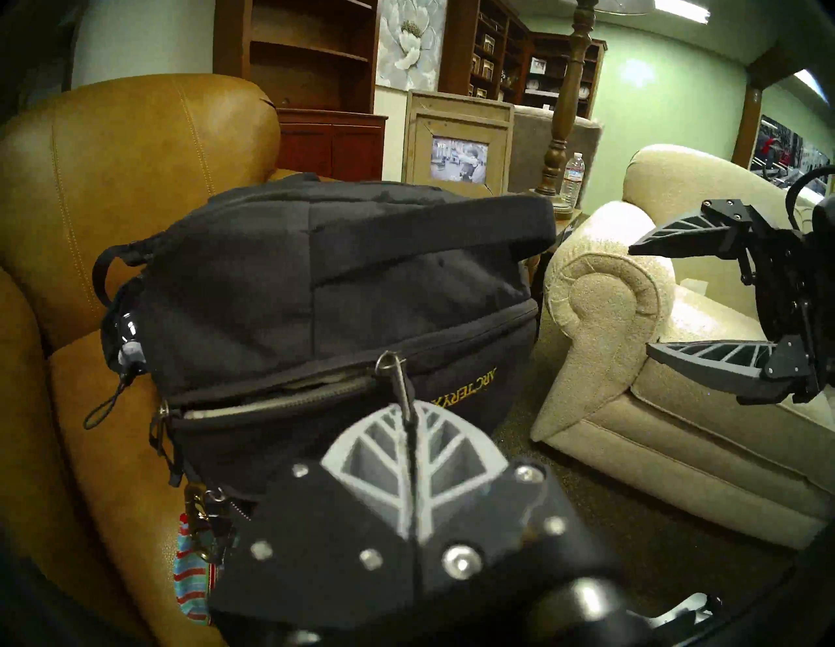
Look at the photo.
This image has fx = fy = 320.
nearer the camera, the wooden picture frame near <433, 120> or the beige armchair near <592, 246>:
beige armchair
